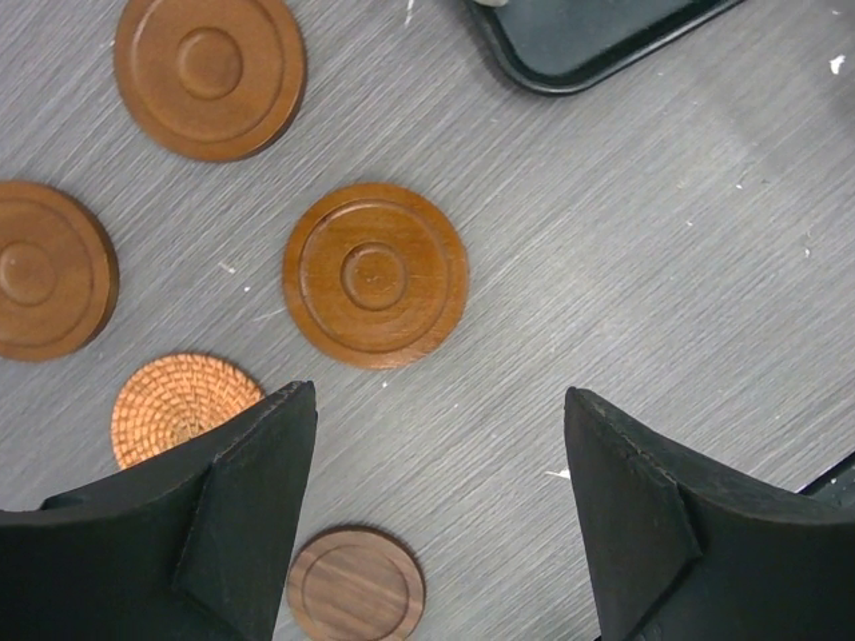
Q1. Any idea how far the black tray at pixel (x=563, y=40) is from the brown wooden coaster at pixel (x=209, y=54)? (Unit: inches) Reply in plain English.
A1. Straight-line distance, the black tray at pixel (x=563, y=40) to the brown wooden coaster at pixel (x=209, y=54): 7.9 inches.

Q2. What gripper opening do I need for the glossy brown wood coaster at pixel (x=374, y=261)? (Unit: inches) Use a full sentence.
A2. Measured across, the glossy brown wood coaster at pixel (x=374, y=261) comes to 4.3 inches.

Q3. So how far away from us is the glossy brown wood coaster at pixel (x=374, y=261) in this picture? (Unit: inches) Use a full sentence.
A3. From where the picture was taken, the glossy brown wood coaster at pixel (x=374, y=261) is about 13.4 inches away.

